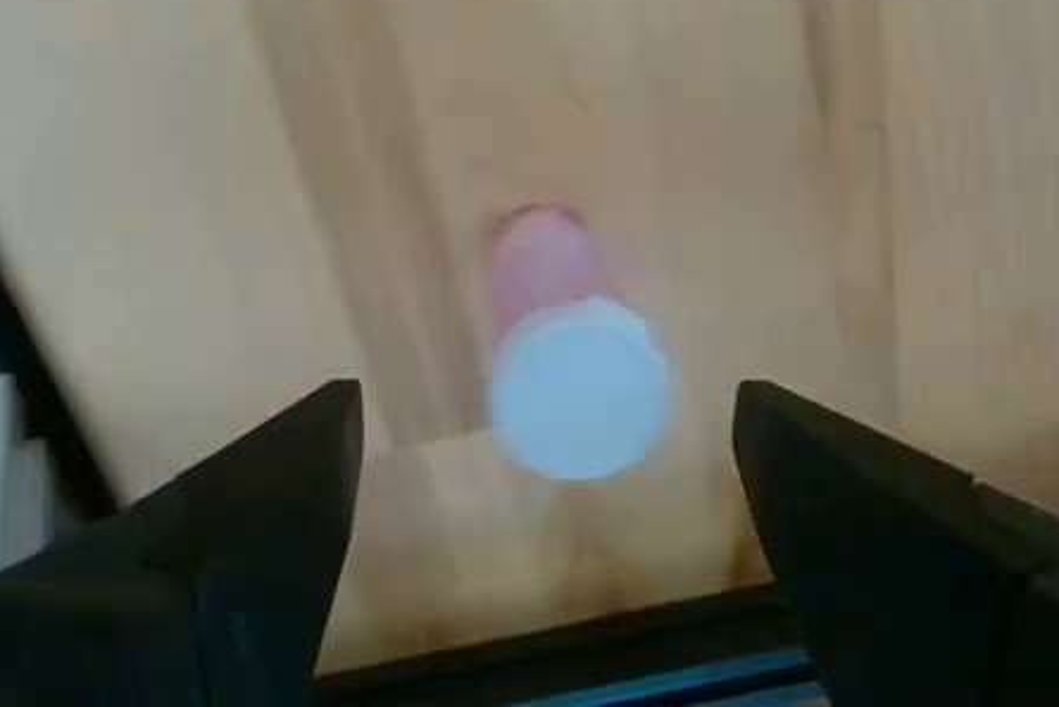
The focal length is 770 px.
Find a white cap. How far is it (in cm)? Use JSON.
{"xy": [579, 393], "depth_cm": 11.0}
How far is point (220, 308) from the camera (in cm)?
17.6
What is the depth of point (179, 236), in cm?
16.9
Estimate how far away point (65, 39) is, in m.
0.15
